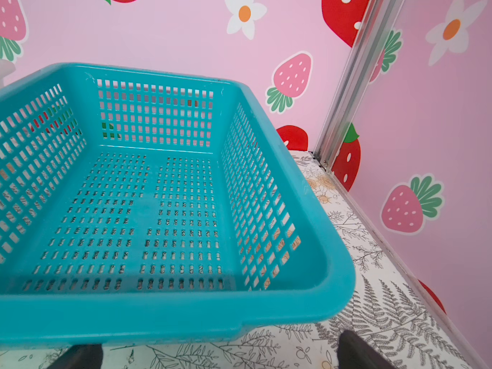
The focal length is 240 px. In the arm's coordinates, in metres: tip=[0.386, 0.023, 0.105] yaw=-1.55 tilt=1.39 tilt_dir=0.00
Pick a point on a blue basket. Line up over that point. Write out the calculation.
Blue basket: pixel (108, 200)
Going straight down, the gripper lands at: (217, 346)
Gap right in the picture ≈ -0.119 m
Gap up in the picture ≈ 0.191 m
Picture right, in the arm's axes = (cos(yaw), sin(yaw)) = (cos(-1.55), sin(-1.55)) = (0.021, -1.000)
Picture up, in the arm's axes = (-sin(yaw), cos(yaw)) = (1.000, 0.021)
Move = gap right × picture right + gap up × picture up = -0.119 × (0.021, -1.000) + 0.191 × (1.000, 0.021) = (0.189, 0.123) m
New position = tip + move = (0.386, 0.023) + (0.189, 0.123) = (0.575, 0.146) m
Distance to move = √(0.189² + 0.123²) = 0.225 m
Already lined up (within 0.02 m)? 0.225 ≥ 0.02, so no
